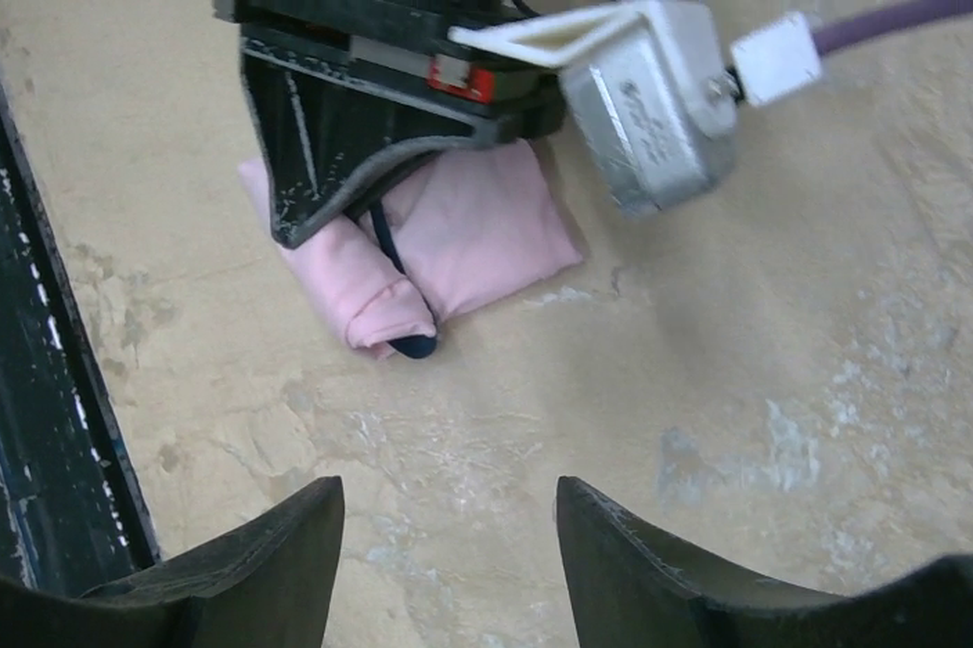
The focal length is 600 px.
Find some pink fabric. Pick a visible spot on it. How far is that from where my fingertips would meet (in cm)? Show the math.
Where the fingertips would meet: at (445, 488), depth ≈ 14.6 cm
Pink fabric: at (479, 229), depth ≈ 24.7 cm
Ahead = object depth - fingertip depth = 24.7 - 14.6 = 10.1 cm
Right of the fingertips ≈ 1.2 cm
Down from the fingertips ≈ -8.1 cm
Distance = √(ahead² + right² + down²) = √(10.1² + 1.2² + (-8.1)²) = 13.0 cm
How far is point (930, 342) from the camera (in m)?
0.206
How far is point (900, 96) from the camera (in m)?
0.210
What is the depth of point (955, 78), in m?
0.205
